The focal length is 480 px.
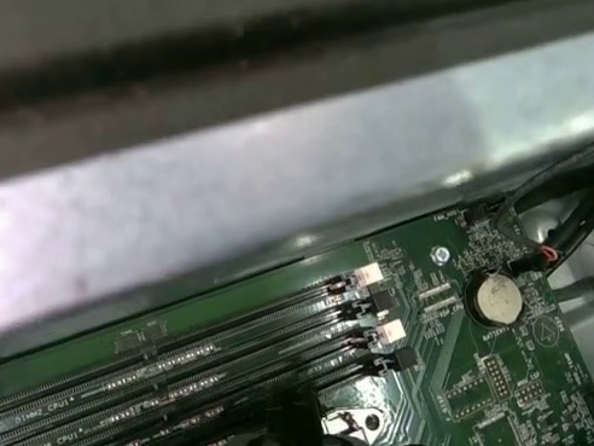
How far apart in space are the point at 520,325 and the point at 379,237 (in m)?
0.069

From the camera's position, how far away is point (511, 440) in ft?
0.613

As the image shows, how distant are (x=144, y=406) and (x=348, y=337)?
0.074 m

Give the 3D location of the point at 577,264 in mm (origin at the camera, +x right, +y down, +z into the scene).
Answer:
(132, 19, 235)

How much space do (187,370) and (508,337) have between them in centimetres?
12.7

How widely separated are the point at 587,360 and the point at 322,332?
130 mm

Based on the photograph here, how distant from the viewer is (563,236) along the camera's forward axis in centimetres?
22.7

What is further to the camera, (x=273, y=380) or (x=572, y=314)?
(x=572, y=314)

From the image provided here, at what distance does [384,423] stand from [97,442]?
0.324 ft

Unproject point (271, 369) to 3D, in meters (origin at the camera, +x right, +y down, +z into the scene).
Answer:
(-0.009, 0.051, 0.166)

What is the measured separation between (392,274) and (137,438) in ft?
0.357

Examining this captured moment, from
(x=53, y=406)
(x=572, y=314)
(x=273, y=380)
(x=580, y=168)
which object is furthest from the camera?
(x=580, y=168)

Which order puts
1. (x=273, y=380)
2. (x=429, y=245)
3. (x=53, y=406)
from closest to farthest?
1. (x=53, y=406)
2. (x=273, y=380)
3. (x=429, y=245)

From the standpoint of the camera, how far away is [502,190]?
210 mm

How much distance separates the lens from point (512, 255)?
20.7cm

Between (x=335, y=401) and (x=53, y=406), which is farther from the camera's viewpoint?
(x=335, y=401)

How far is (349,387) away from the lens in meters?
0.173

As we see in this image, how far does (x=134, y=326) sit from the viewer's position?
15.8 centimetres

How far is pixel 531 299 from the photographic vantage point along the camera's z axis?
8.06 inches

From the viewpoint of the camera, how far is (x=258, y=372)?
16.5cm

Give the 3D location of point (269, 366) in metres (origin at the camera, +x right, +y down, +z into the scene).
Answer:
(-0.010, 0.050, 0.166)

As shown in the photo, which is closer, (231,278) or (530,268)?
(231,278)

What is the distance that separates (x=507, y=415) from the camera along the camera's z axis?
7.44 inches
